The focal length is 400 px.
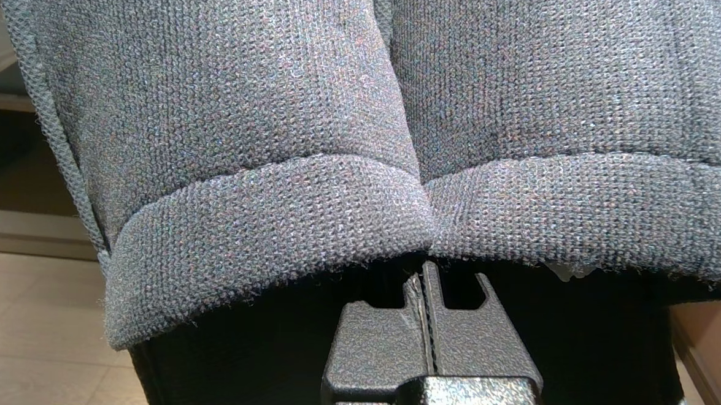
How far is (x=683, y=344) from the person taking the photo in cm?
82.7

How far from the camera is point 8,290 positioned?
92.9cm

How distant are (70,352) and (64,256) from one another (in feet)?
0.929

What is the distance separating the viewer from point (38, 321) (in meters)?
0.871

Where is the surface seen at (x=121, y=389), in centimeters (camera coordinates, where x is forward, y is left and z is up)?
(76.4, 45.7, -36.0)

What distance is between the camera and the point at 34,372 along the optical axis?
0.788 m

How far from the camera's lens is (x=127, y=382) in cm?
77.3

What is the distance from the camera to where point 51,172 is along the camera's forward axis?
113.5 cm

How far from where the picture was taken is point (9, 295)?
36.13 inches

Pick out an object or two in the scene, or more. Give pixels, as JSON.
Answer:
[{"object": "knitted grey fabric", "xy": [256, 132]}]

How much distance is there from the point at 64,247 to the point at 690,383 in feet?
4.728

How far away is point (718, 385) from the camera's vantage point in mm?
744

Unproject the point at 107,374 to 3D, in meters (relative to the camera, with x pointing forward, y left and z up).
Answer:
(0.786, 0.497, -0.338)
